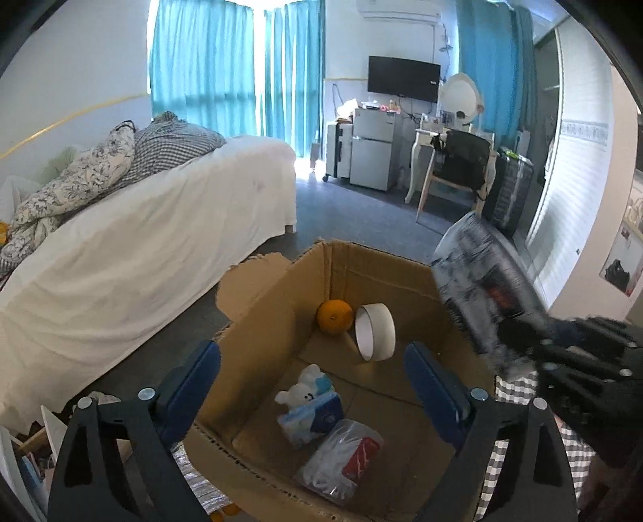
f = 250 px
In camera coordinates, the spot at pixel column 459, row 171 has a depth of 1.3 m.
Looking through the camera, the spot at pixel column 283, row 214 is about 1.4 m away.
Of the spot at pixel column 318, row 183 and the spot at pixel column 369, row 412, the camera is farther from the spot at pixel column 318, row 183.
The distance from the camera to the spot at pixel column 367, row 251 is 0.3 m.
Between the spot at pixel column 194, row 155 and the spot at pixel column 386, row 70, the one closer to the camera is the spot at pixel column 194, row 155.
